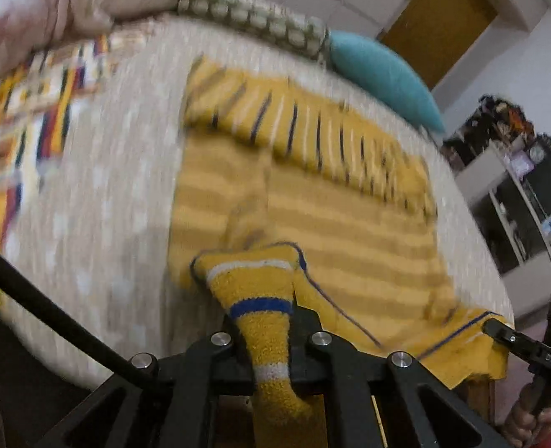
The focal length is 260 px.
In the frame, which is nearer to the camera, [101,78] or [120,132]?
[120,132]

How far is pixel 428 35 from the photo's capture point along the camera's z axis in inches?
76.28

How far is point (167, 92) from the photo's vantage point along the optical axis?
28.0cm

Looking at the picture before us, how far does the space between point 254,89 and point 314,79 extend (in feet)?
0.985

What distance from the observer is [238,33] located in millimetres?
522

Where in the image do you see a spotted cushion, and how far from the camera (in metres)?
(253, 19), 0.482 metres

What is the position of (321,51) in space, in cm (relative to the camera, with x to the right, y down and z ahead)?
(12.0, -44.4, 55.1)

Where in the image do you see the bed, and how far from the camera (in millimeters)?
(114, 200), 173 millimeters

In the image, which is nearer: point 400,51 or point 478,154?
point 478,154

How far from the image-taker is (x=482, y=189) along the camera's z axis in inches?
54.92

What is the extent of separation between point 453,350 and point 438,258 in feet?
0.550

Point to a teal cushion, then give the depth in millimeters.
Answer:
(382, 73), 547 millimeters

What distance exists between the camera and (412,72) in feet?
1.946

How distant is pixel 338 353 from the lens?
0.071 m

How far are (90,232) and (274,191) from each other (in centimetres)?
16.3

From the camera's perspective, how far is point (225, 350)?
0.248 feet

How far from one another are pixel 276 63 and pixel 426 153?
44.3cm

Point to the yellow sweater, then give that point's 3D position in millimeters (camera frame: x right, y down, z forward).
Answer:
[315,216], at (38, -7, 249)

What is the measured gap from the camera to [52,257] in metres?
0.122

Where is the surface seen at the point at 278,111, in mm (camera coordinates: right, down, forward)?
(4, -136, 292)

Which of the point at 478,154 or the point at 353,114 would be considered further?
the point at 478,154
